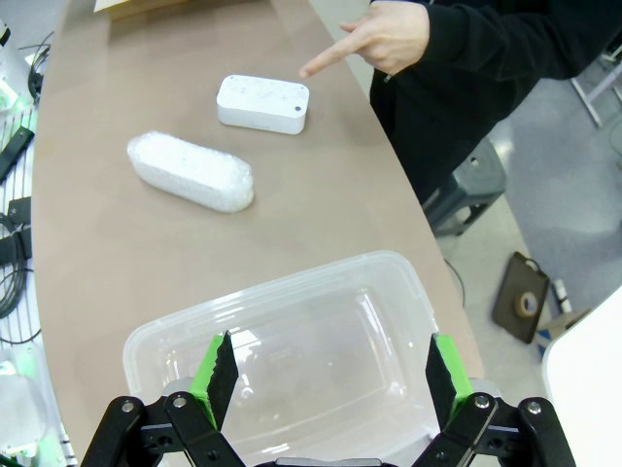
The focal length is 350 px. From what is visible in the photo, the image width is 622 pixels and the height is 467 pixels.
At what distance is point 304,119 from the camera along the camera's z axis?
54.9 cm

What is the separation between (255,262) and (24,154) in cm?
66.0

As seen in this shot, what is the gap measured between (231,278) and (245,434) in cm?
20.4

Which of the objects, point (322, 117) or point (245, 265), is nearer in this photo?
point (245, 265)

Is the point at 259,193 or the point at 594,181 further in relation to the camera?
the point at 594,181

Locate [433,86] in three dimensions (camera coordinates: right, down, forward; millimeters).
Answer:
(221, -280, 571)

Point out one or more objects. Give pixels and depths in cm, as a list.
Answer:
- tub (292, 280): 36.7 cm
- bare clock (262, 103): 49.2 cm

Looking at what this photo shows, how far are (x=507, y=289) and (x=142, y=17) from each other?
5.624 feet

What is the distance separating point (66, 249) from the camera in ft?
1.411

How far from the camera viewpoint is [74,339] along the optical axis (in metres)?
0.394

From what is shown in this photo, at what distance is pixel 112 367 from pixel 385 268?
37.2 centimetres

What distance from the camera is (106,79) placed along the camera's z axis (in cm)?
53.1

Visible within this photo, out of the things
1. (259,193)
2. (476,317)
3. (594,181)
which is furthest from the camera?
(594,181)

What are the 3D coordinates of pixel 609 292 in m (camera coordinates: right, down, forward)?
(1.911, 0.330, 1.663)

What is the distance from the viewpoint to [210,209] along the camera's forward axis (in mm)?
479

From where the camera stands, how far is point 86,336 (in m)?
0.398

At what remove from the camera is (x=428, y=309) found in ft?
1.212

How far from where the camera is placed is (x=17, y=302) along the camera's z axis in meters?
0.516
